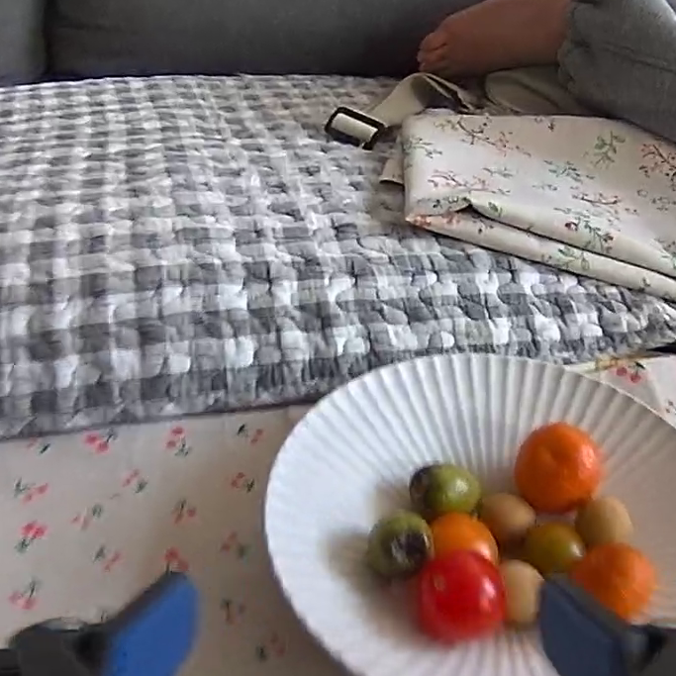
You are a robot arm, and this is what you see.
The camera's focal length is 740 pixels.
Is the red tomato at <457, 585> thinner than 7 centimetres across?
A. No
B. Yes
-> B
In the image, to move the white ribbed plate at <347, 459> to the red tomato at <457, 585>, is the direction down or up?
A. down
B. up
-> A
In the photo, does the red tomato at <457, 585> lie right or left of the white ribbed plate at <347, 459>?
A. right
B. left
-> A
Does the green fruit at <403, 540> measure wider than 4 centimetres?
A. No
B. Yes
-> A
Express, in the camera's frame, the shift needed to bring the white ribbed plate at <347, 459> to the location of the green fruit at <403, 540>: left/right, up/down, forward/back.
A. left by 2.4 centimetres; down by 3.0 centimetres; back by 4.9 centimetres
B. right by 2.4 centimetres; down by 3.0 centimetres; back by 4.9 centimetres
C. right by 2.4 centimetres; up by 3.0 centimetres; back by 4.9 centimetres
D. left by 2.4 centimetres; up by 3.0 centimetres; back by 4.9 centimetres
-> B
